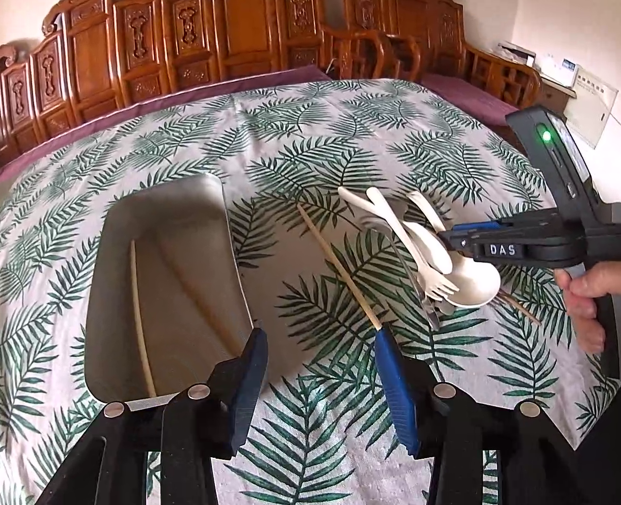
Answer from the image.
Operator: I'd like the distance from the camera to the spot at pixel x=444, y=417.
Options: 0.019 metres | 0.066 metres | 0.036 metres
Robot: 0.066 metres
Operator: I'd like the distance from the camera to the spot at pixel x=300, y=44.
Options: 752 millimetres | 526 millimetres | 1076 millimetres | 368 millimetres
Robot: 1076 millimetres
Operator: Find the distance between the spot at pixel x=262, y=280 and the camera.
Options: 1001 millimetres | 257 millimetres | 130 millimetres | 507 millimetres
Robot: 257 millimetres
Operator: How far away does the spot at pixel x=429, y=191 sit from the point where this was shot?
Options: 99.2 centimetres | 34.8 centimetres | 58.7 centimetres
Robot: 34.8 centimetres
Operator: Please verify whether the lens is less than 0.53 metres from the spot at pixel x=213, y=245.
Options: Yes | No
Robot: Yes
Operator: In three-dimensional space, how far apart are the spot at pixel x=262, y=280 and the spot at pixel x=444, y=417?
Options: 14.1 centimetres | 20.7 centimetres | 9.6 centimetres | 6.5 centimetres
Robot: 20.7 centimetres
